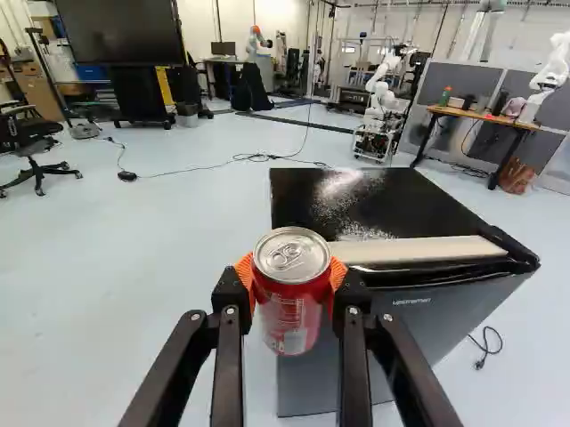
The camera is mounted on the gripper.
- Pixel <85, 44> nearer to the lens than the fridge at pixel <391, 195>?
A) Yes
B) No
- B
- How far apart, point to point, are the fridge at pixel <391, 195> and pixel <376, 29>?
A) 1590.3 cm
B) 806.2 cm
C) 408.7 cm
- B
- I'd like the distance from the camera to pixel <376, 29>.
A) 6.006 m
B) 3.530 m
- A
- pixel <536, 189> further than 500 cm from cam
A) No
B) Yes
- A
